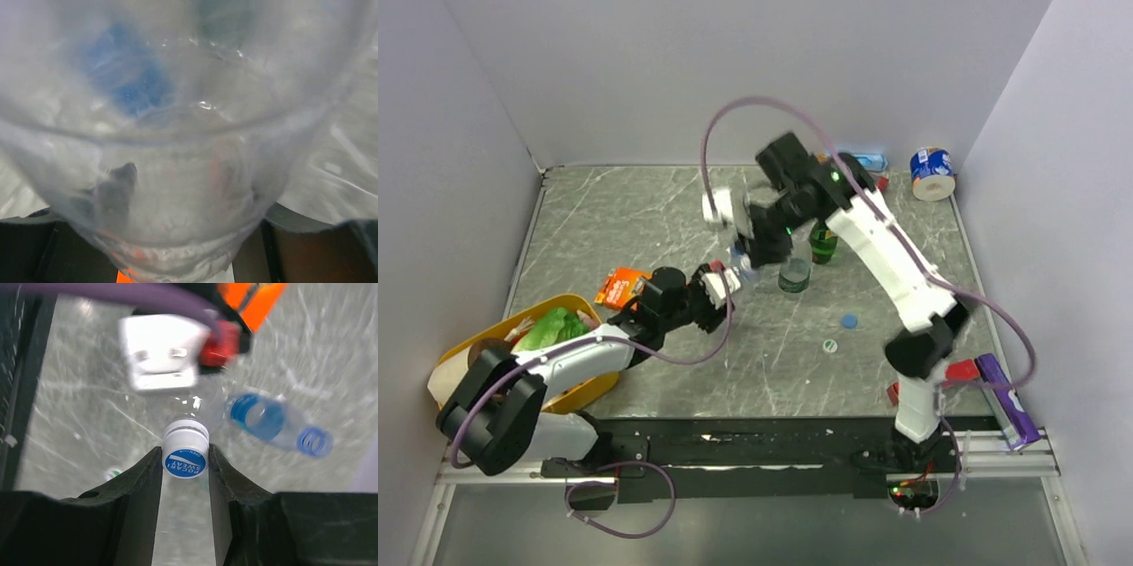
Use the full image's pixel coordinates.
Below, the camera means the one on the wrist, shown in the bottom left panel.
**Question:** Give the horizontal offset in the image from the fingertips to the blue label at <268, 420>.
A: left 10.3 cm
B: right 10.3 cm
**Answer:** B

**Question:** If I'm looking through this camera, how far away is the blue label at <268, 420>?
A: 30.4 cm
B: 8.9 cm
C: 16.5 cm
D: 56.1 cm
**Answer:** A

